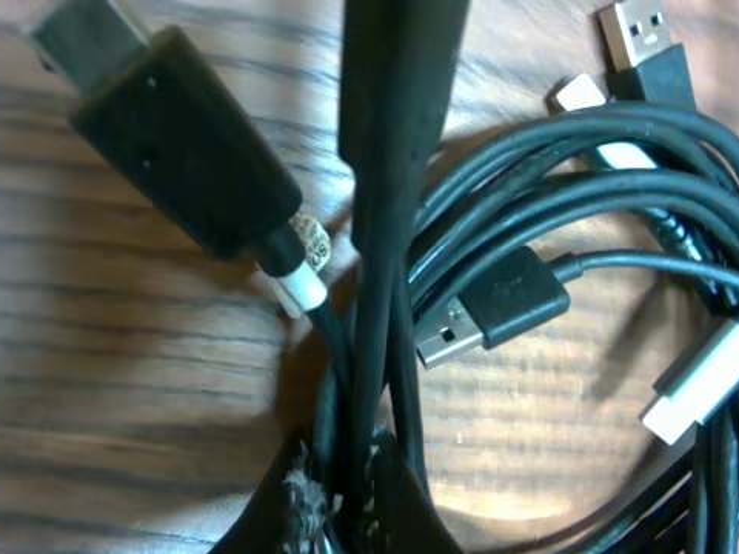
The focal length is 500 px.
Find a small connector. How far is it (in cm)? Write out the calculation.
Pixel: (514, 297)
Edges: (471, 284), (503, 342)
Size in pixels = √((503 − 471)² + (342 − 284)²) = 66 px
Real size ≈ 1.3 cm
Distance from the camera = focal length × real size ÷ size in pixels = 500 × 1.3 ÷ 66 = 9.8 cm
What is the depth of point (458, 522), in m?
0.113
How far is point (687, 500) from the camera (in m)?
0.114
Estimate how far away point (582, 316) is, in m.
0.113
